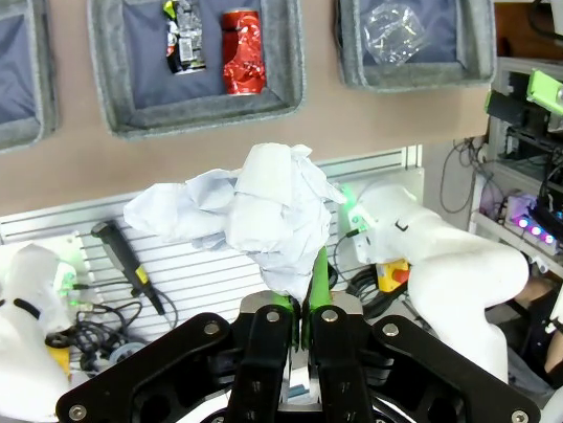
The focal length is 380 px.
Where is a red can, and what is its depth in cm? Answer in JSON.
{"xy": [241, 24], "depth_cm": 50.2}
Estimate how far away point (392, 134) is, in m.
0.69
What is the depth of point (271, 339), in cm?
10.1
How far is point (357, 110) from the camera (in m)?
0.65
